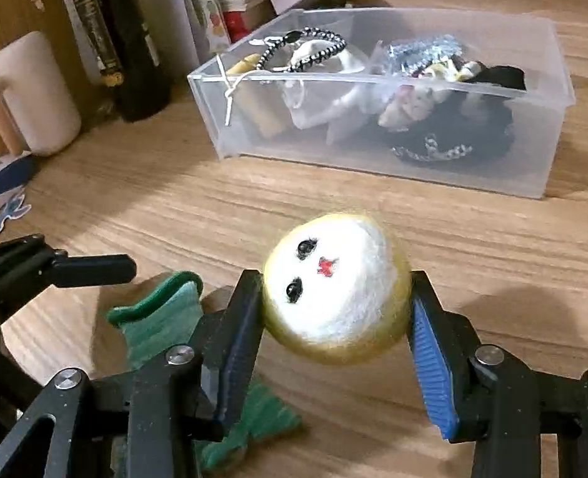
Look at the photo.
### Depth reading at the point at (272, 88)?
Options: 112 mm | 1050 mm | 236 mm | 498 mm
236 mm

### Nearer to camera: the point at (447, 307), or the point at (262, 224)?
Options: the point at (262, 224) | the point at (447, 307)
the point at (447, 307)

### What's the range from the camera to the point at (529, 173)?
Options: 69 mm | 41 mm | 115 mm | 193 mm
193 mm

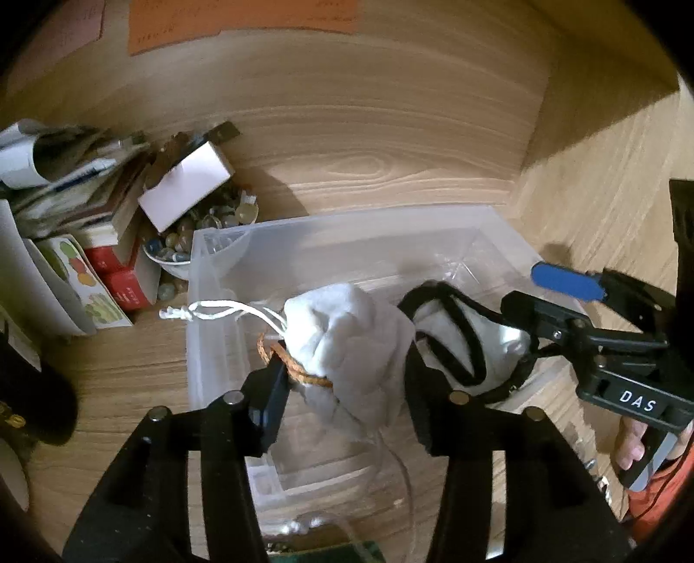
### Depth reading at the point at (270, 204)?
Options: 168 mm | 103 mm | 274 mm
274 mm

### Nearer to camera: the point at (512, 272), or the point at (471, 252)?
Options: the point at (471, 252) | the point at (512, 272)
the point at (512, 272)

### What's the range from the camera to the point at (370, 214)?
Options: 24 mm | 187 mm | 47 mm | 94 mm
187 mm

